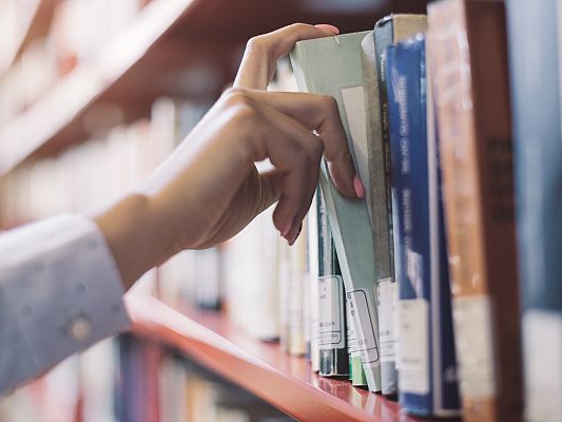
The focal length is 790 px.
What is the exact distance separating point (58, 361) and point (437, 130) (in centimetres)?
35

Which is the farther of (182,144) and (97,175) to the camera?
(97,175)

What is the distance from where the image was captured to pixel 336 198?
67cm

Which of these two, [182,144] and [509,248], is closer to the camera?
[509,248]

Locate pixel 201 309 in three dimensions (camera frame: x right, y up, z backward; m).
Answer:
(-0.13, -0.16, -1.27)

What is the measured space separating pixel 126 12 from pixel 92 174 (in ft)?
2.01

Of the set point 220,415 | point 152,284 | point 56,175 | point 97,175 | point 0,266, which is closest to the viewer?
point 0,266

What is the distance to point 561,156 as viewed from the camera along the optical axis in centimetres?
41

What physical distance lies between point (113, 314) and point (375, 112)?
0.27m

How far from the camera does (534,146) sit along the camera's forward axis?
1.42ft

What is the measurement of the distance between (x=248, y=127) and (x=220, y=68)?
2.24ft

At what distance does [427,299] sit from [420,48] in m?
0.17

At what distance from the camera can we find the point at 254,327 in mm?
996

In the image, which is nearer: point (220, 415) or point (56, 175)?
point (220, 415)

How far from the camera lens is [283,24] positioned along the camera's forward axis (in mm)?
773

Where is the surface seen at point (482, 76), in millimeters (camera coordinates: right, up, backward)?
(116, 78, -463)

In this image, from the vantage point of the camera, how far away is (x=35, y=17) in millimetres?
2612

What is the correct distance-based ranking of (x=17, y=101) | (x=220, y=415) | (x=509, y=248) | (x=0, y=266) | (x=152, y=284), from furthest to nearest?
1. (x=17, y=101)
2. (x=152, y=284)
3. (x=220, y=415)
4. (x=0, y=266)
5. (x=509, y=248)

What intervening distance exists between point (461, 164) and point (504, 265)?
66 mm

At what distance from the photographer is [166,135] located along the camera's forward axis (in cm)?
138

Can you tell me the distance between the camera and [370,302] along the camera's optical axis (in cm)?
66

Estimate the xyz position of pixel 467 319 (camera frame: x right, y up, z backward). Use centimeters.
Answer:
(11, -6, -47)

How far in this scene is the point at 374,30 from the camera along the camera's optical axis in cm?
63
